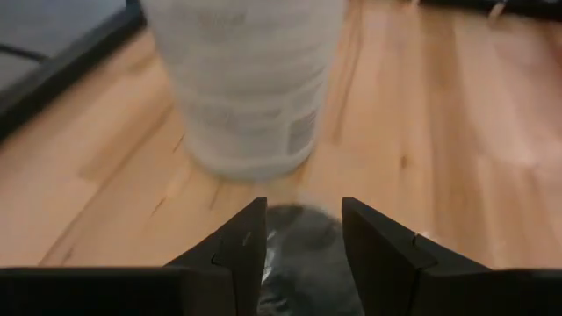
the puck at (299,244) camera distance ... 17.3 cm.
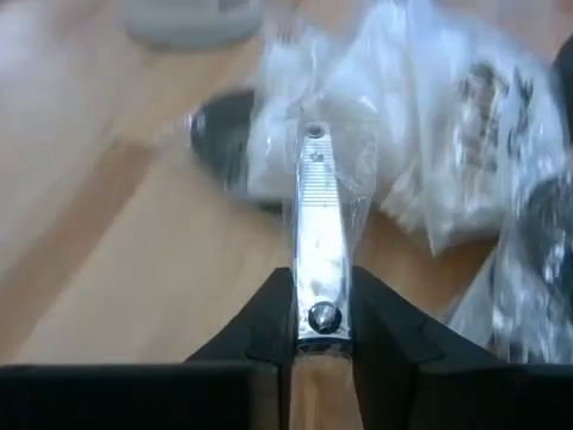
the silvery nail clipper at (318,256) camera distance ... 10.3 cm.
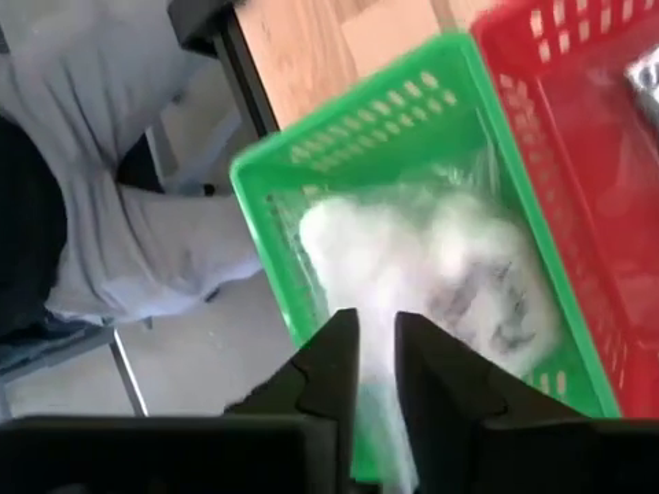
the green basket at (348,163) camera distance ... 21.6 cm.
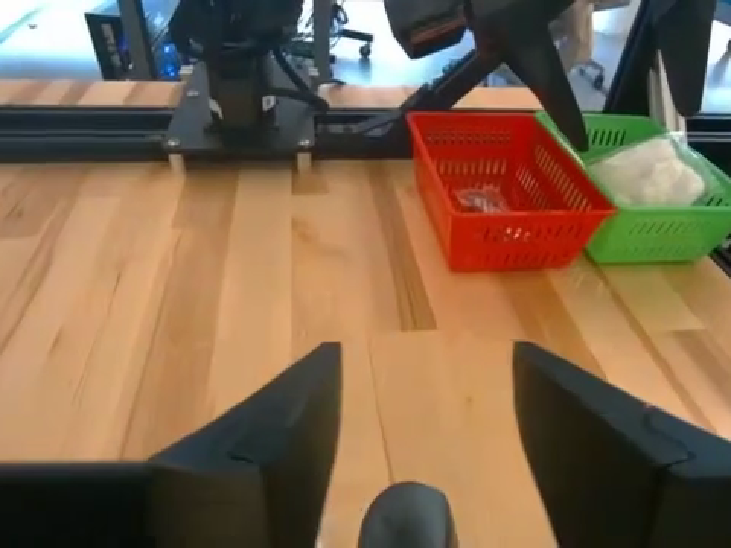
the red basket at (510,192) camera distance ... 43.0 cm.
